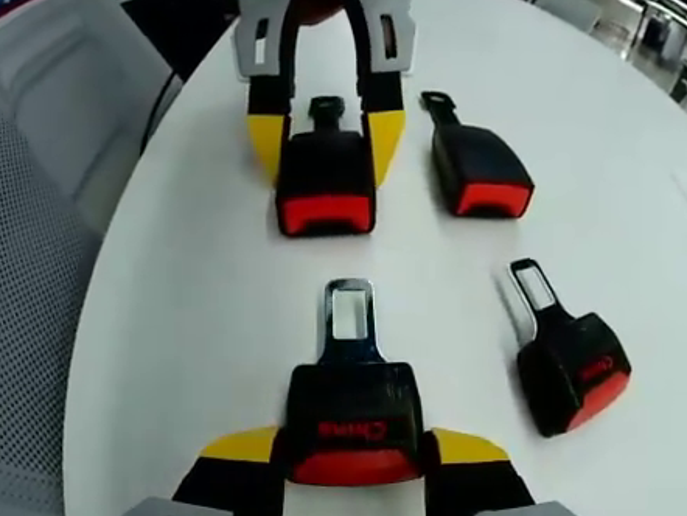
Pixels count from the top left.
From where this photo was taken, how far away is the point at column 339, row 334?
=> About 0.147 m
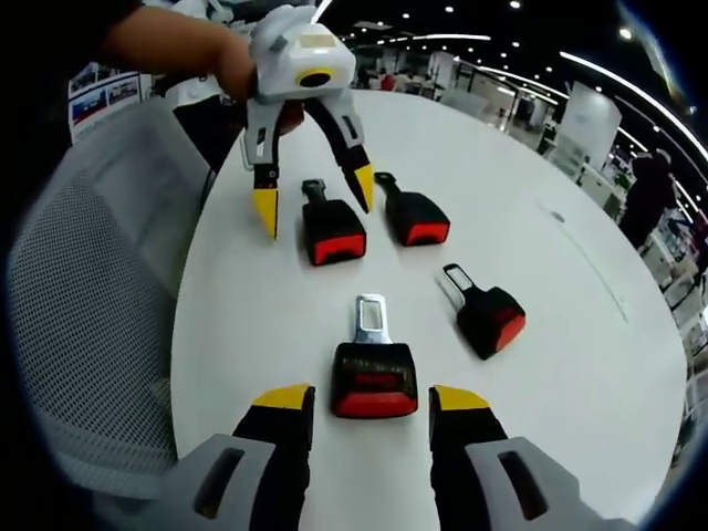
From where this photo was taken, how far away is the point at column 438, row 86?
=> About 4.039 m
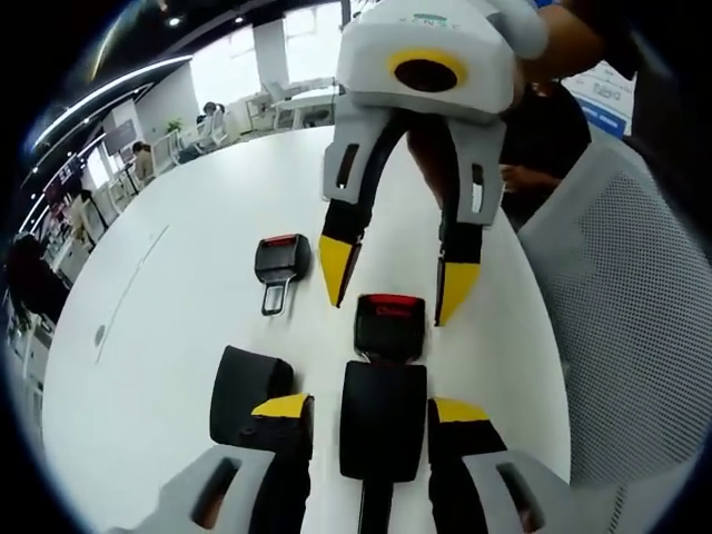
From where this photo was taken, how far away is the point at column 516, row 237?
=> About 0.253 m
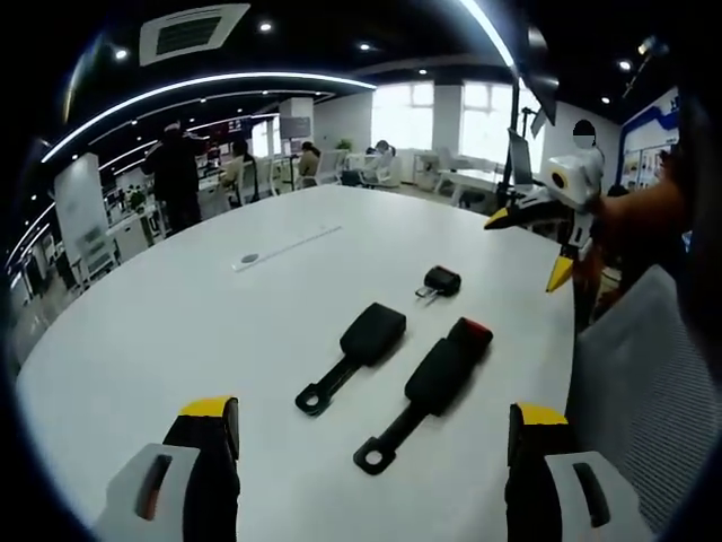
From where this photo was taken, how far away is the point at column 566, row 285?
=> About 0.388 m
